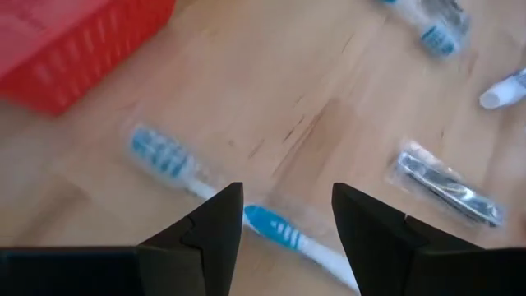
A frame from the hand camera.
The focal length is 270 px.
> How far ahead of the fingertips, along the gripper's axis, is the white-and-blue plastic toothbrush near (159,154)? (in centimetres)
Approximately 1.9 cm
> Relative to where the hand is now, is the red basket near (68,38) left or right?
Left
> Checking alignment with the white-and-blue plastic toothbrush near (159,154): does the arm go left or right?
Left
